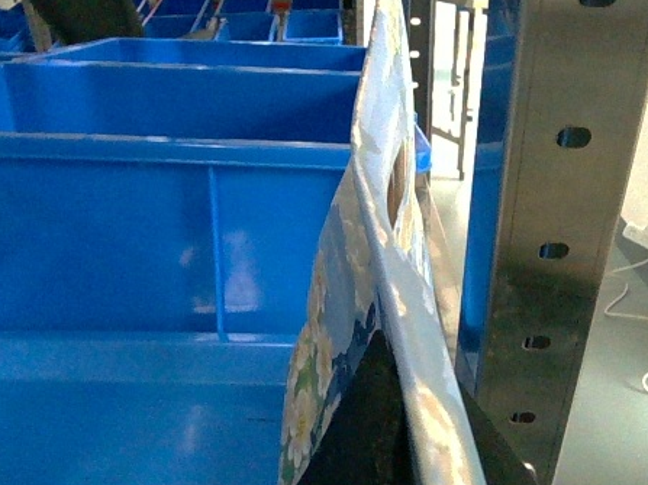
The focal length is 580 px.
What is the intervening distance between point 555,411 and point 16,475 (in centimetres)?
31.3

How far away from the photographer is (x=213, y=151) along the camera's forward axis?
37.0cm

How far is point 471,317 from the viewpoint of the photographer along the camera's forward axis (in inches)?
11.01

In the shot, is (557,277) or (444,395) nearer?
(444,395)

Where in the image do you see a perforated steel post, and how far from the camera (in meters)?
[583, 145], 0.207 meters

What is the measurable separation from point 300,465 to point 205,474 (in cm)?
22.5

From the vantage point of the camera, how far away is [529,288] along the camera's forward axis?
243mm

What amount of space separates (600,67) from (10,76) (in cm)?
70.5

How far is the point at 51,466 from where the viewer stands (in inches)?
14.44

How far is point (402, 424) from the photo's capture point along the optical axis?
0.08 metres

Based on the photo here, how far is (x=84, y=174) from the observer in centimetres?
38.4

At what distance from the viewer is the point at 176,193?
15.28 inches

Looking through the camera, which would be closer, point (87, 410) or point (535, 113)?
point (535, 113)

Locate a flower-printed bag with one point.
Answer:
[366, 216]

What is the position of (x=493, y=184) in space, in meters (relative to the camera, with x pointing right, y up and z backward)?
(0.068, 0.023, -0.229)

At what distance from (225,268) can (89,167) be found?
0.11 m

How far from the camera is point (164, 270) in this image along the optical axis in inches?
16.40

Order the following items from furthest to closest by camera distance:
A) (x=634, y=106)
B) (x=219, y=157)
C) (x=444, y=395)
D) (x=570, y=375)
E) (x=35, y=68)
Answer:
1. (x=35, y=68)
2. (x=219, y=157)
3. (x=570, y=375)
4. (x=634, y=106)
5. (x=444, y=395)

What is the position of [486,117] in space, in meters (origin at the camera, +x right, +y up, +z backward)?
(0.065, 0.050, -0.229)
